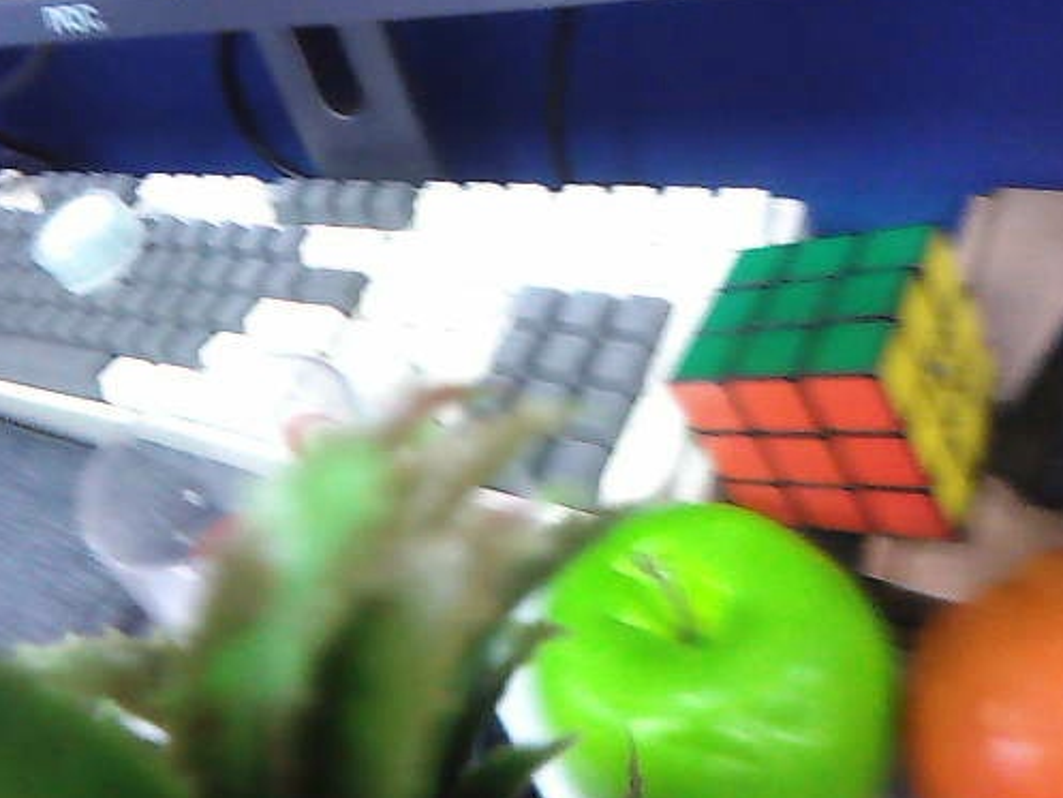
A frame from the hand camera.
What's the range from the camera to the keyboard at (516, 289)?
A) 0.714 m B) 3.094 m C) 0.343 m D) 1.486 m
C
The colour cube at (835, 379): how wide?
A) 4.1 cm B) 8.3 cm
B
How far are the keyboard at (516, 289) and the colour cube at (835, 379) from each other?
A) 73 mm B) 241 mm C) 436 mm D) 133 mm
D
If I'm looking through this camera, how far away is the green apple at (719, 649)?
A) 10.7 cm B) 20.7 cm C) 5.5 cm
B
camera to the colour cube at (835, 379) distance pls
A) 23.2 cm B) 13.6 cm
A
